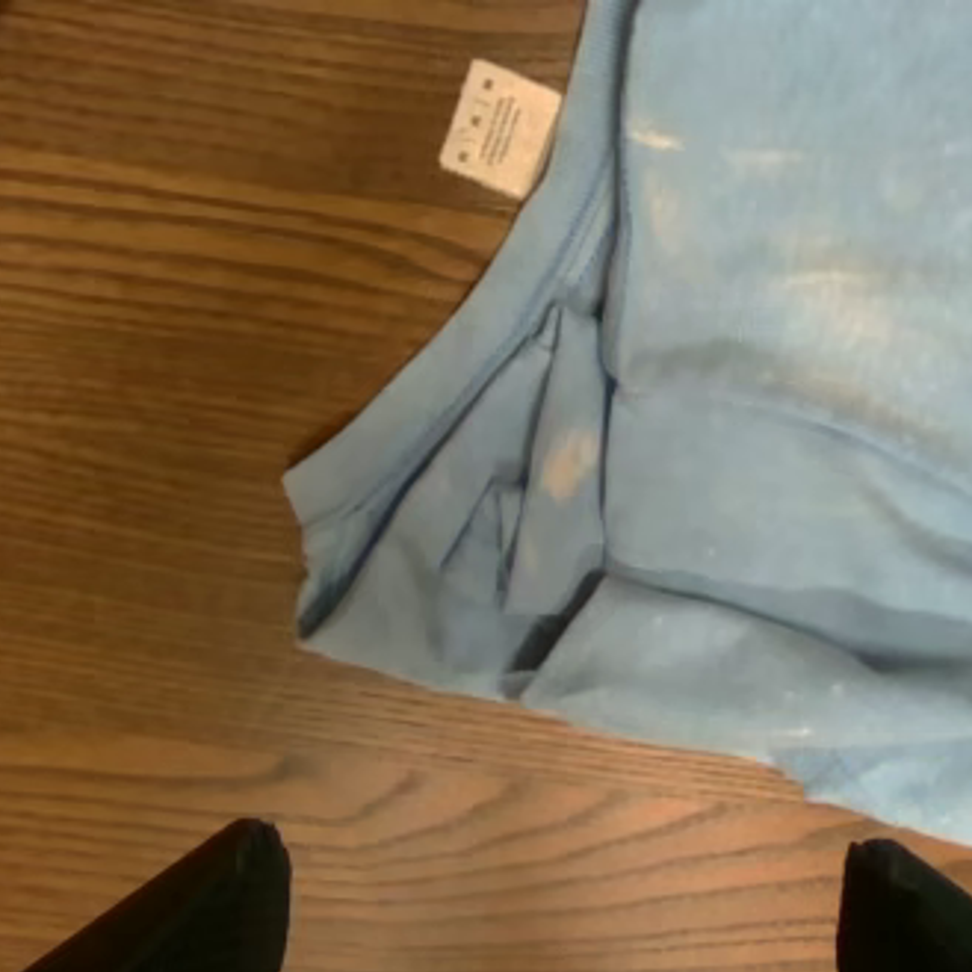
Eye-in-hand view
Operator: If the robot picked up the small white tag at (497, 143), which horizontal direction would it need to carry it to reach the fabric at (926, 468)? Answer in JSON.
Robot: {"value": "right"}
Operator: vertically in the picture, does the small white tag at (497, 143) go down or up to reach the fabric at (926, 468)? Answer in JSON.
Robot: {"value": "down"}
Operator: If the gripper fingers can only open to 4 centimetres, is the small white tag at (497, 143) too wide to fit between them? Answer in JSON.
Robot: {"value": false}
